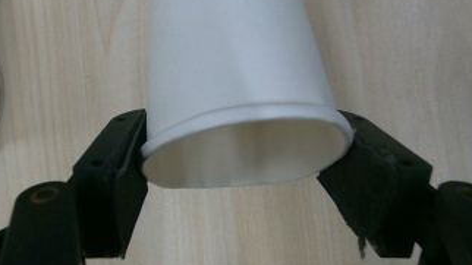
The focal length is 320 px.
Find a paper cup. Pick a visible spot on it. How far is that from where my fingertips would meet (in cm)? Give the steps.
Where the fingertips would meet: at (236, 129), depth ≈ 11.4 cm
Paper cup: at (214, 94), depth ≈ 6.5 cm
Ahead = object depth - fingertip depth = 6.5 - 11.4 = -4.9 cm
Right of the fingertips ≈ -0.9 cm
Down from the fingertips ≈ -1.0 cm
Straight-line distance = √(ahead² + right² + down²) = √((-4.9)² + (-0.9)² + (-1.0)²) = 5.1 cm
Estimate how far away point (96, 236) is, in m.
0.070
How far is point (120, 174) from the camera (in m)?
0.070
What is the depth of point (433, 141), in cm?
16.9
